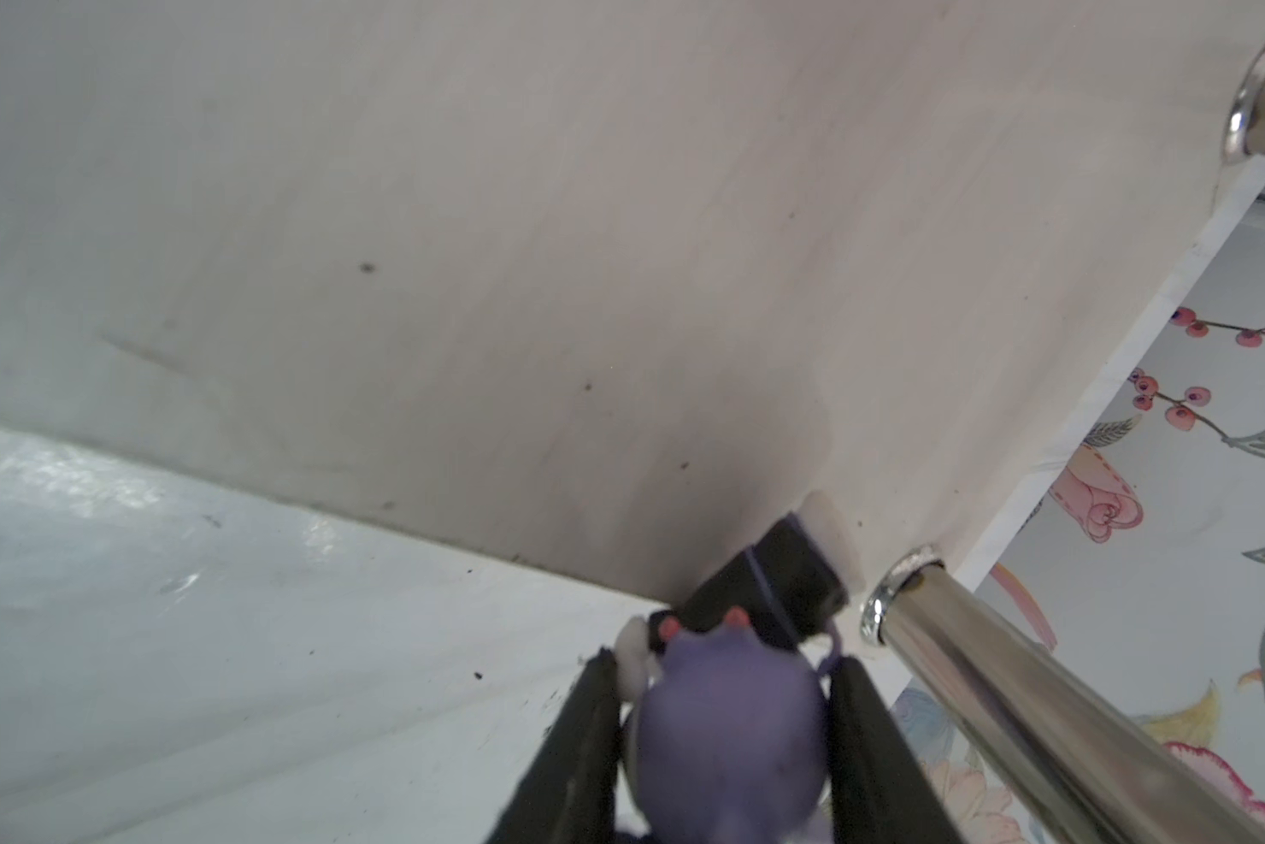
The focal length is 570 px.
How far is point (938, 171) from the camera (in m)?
0.098
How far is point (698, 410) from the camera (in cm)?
9.1
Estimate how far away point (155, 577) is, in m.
0.119
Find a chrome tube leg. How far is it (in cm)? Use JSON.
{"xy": [1152, 832], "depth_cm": 10.8}
